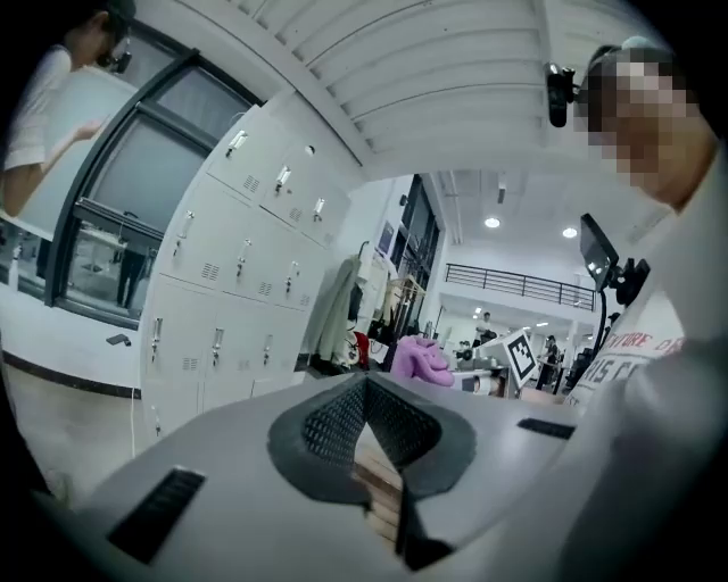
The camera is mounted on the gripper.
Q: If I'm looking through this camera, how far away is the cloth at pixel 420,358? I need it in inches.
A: 6.4 inches
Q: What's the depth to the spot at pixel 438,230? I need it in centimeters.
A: 583.4 centimeters
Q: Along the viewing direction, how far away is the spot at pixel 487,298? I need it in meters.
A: 5.504 meters
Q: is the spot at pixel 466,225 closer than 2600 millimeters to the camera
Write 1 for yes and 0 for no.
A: 0
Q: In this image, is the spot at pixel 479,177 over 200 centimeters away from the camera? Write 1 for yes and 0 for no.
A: 1
